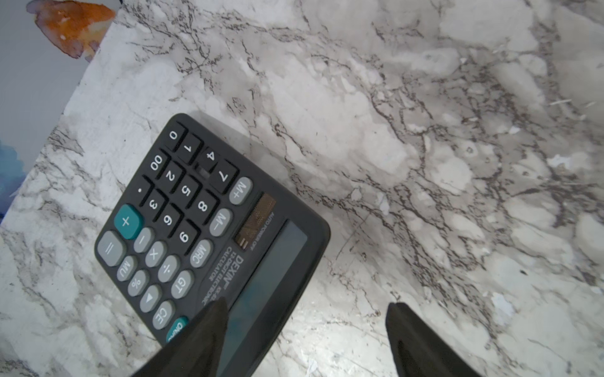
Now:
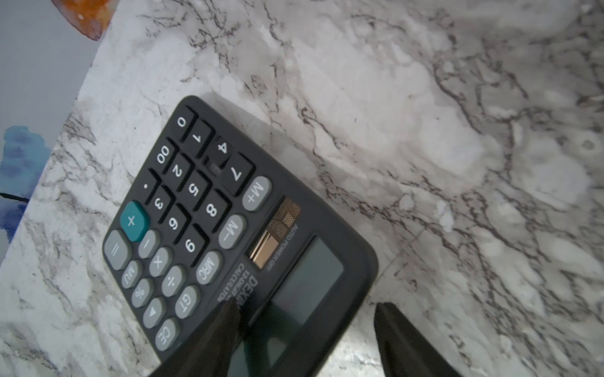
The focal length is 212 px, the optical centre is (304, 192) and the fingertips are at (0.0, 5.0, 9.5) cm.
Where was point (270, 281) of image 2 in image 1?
[253, 258]
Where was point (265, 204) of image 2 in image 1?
[247, 198]
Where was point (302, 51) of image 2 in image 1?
[274, 80]
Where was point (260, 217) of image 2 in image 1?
[244, 209]
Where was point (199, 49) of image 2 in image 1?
[186, 74]
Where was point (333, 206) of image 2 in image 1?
[301, 199]
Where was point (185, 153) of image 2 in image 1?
[177, 161]
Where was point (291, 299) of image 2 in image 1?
[271, 269]
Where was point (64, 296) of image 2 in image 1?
[47, 302]
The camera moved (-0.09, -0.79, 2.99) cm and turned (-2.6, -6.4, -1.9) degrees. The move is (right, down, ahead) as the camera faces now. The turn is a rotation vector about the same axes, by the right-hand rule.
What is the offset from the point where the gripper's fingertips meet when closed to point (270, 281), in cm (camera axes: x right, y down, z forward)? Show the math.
Match in image 1: (253, 258)
Lens distortion: small
With the camera's turn undone = (253, 258) rotated by (2.6, 6.4, 1.9) degrees = (276, 245)
Parallax in y = 245 − 281 = -36 px
Pixels from centre = 245 − 192 = 53 px
Depth = (focal length × move down − pixels from centre × move ahead) ÷ parallax = (212 × (-0.79) − 53 × 2.99) ÷ (-36) = (-167.48 − 158.47) ÷ (-36) = -325.95 ÷ (-36) = 9.1 cm
Right of the camera ≈ -1.5 cm
Down from the camera ≈ 3.6 cm
Offset = (right, down, depth) − fingertips = (-1.5, 3.6, 9.1) − (0.0, 5.0, 9.5) = (-1.5, -1.4, -0.4) cm
Between the fingers? maybe
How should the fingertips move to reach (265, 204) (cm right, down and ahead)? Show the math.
Match in image 1: (247, 198)
Lens distortion: small
With the camera's turn undone = (247, 198) rotated by (2.6, 6.4, 1.9) degrees = (272, 187)
Parallax in y = 187 − 204 = -17 px
Pixels from centre = 187 − 192 = -5 px
Depth = (focal length × move down − pixels from centre × move ahead) ÷ parallax = (212 × (-0.79) − (-5) × 2.99) ÷ (-17) = (-167.48 − (-14.95)) ÷ (-17) = -152.53 ÷ (-17) = 9.0 cm
Right of the camera = (x − centre x) × depth ÷ focal length = (265 − 304) × 9.0 ÷ 212 = -1.7 cm
Down from the camera = (y − centre y) × depth ÷ focal length = (204 − 192) × 9.0 ÷ 212 = 0.5 cm
Offset = (right, down, depth) − fingertips = (-1.7, 0.5, 9.0) − (0.0, 5.0, 9.5) = (-1.7, -4.5, -0.5) cm
Between the fingers? no
